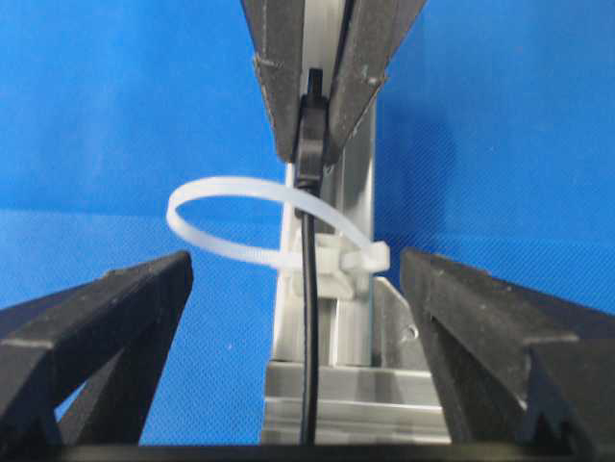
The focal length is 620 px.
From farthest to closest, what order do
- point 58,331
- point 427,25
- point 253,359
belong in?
point 427,25, point 253,359, point 58,331

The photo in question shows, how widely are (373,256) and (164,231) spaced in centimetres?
8.3

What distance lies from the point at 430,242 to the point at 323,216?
0.259 feet

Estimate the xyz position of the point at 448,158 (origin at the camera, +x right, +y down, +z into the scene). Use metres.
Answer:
(0.055, -0.031, 0.237)

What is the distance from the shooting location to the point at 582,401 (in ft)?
0.234

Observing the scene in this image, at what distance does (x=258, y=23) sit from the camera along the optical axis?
0.152 metres

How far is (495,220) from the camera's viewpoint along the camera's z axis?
226 millimetres

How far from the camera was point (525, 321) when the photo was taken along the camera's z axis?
0.091m

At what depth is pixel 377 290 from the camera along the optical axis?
19.1 cm

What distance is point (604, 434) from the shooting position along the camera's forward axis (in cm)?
6.5

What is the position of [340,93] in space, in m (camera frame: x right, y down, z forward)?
(0.010, -0.039, 0.165)

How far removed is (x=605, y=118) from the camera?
0.243 meters

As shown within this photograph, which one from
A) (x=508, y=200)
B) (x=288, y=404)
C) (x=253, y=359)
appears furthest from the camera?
(x=508, y=200)

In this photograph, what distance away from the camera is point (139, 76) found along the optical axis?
252 mm

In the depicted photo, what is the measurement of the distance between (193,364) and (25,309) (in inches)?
4.47

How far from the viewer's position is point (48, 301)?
0.329 feet

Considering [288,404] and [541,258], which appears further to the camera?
[541,258]

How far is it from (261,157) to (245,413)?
95mm

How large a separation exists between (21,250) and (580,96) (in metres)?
0.220

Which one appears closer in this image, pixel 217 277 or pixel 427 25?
pixel 217 277

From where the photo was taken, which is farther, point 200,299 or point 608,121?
point 608,121

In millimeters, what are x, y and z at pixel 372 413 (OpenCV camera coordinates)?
(19, 48, 174)

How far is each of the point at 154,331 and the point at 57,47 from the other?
0.577 feet
